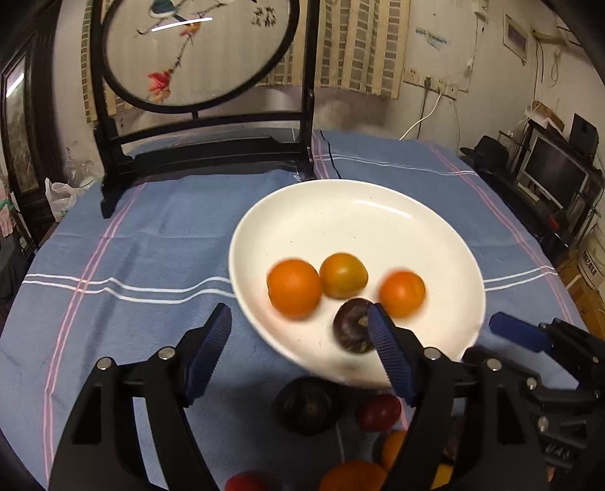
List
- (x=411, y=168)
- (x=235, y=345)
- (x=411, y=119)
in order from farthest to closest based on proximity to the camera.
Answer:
1. (x=411, y=119)
2. (x=411, y=168)
3. (x=235, y=345)

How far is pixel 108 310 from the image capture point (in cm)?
16.4

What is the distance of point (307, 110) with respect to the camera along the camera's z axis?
304 mm

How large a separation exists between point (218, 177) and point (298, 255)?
21.4 cm

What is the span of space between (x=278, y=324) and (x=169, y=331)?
0.096 metres

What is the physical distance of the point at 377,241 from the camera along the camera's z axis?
25.9cm

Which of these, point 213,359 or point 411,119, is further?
point 411,119

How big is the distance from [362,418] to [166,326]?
0.171 m

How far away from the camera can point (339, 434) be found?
0.396 feet

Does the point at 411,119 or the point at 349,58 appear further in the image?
the point at 411,119

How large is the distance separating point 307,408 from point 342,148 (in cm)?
48.1

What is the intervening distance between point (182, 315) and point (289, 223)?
0.495 feet

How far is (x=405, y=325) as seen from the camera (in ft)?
0.601

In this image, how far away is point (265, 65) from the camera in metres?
0.257

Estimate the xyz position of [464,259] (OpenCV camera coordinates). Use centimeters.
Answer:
(18.4, 1.5, 21.7)

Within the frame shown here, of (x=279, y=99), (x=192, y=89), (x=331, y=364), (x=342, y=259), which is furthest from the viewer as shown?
(x=279, y=99)

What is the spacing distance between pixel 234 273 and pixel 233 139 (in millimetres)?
243

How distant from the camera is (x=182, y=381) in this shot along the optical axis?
5.9cm

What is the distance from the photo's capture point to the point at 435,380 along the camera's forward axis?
56 mm

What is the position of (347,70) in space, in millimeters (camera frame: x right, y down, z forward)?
(167, -640, 663)

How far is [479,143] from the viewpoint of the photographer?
850 millimetres

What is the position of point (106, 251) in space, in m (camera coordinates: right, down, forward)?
(-0.251, 0.006, 0.220)

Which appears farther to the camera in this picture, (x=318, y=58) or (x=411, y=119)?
(x=411, y=119)
